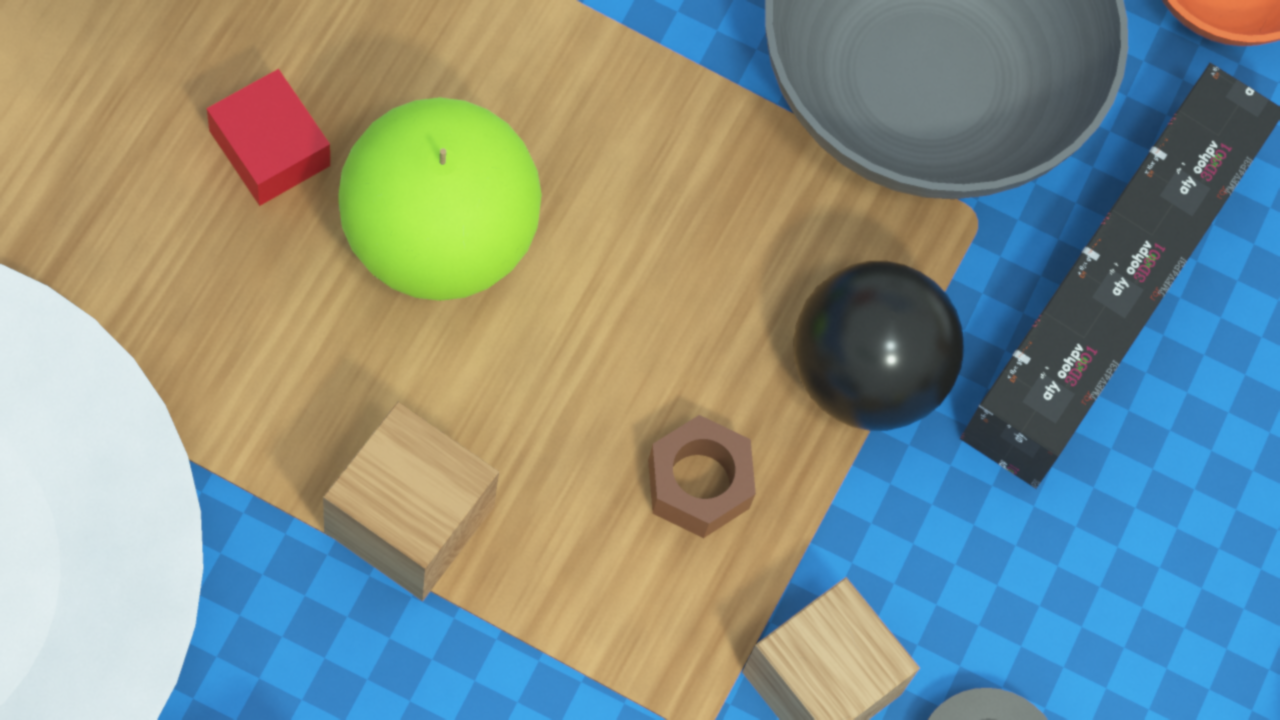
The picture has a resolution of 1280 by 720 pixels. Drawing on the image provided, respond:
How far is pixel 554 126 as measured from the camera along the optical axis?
125.1cm

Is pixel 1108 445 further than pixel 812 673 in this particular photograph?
Yes

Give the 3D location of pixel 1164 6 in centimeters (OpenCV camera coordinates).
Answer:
(22.3, -15.0, 129.7)

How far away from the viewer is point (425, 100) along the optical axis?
1189 millimetres

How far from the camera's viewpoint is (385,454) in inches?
45.19

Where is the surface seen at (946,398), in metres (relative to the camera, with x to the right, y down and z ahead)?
(0.123, 0.015, 1.228)

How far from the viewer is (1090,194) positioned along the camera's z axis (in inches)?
49.77

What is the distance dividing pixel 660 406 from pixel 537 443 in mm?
52

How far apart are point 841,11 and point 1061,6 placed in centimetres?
9.1

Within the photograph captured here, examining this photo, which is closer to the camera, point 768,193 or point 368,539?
point 368,539

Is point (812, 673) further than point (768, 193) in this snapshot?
No

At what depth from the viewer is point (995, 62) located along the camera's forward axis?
4.180ft

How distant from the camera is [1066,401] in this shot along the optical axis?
1.19 meters

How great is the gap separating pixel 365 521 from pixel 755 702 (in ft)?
0.55

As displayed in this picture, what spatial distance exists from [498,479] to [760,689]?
0.432ft

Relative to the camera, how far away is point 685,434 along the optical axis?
1189 mm

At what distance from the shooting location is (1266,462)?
1231mm
